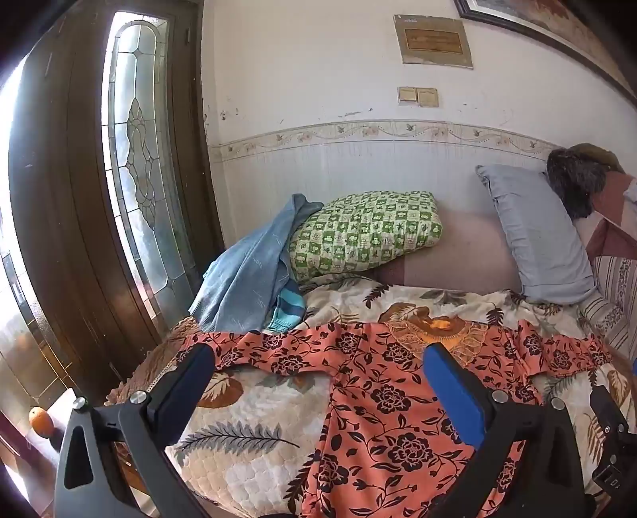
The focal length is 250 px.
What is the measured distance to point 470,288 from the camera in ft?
2.377

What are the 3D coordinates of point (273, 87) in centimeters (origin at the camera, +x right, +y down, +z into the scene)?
(-21.2, -90.2, 92.3)

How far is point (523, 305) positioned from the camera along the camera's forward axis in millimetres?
570

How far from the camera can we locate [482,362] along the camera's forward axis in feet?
1.485

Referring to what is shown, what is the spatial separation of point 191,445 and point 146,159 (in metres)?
1.030

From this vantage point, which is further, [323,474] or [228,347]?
[228,347]

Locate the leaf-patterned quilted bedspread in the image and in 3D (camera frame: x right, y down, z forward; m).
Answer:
[247, 434], at (-0.125, 0.288, 0.357)

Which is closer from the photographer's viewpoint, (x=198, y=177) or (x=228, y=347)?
(x=228, y=347)

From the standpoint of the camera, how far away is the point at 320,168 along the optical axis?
3.447ft

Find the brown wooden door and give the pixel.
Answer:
[60,223]

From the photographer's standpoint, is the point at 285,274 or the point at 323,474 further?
the point at 285,274

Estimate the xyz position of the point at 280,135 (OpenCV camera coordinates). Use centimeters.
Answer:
(-17.7, -66.3, 103.1)

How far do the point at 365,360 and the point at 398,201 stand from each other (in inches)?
21.84

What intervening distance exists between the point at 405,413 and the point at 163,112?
136.4cm

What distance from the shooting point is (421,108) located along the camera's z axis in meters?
0.785

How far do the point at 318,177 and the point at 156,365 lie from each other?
0.986 m

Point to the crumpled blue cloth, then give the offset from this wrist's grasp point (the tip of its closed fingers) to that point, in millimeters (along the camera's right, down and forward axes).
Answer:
(243, 275), offset (-219, -30, 573)

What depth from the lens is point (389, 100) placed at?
0.814 meters

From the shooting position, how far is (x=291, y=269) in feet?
2.464

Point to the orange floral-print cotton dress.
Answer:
(382, 403)

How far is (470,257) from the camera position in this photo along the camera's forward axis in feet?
2.335
